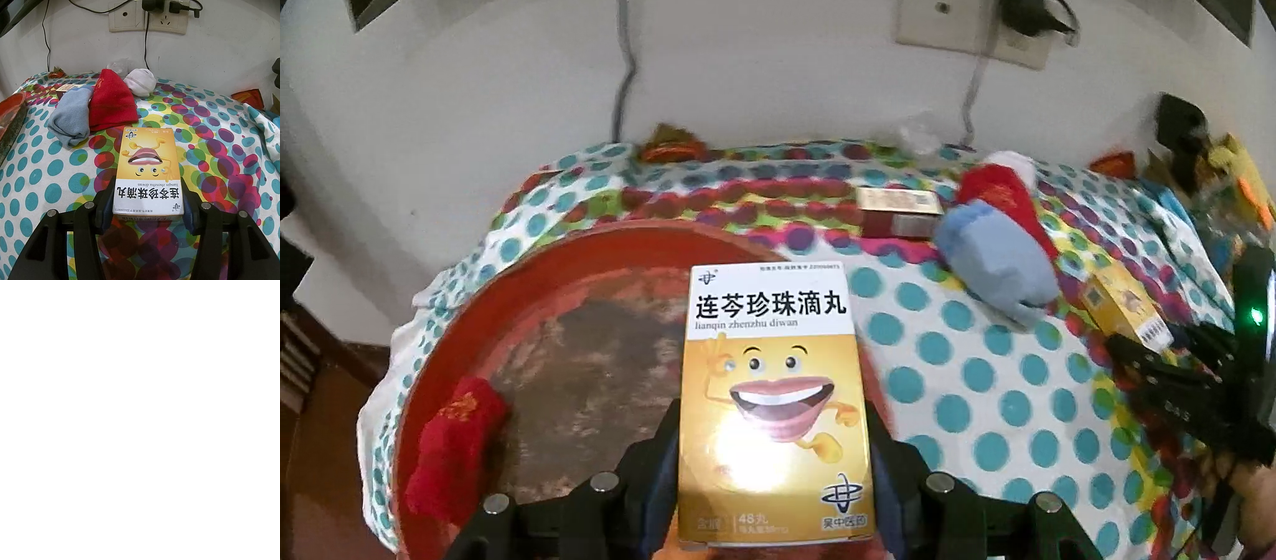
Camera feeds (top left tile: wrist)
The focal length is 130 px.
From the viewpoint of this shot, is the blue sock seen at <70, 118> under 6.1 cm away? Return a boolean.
False

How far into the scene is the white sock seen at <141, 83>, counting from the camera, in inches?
7.9 in

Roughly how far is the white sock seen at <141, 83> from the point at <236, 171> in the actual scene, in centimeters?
18.6 cm

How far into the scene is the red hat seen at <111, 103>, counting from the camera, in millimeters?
170 mm

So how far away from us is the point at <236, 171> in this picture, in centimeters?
12.5 cm

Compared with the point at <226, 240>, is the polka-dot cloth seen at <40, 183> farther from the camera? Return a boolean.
True

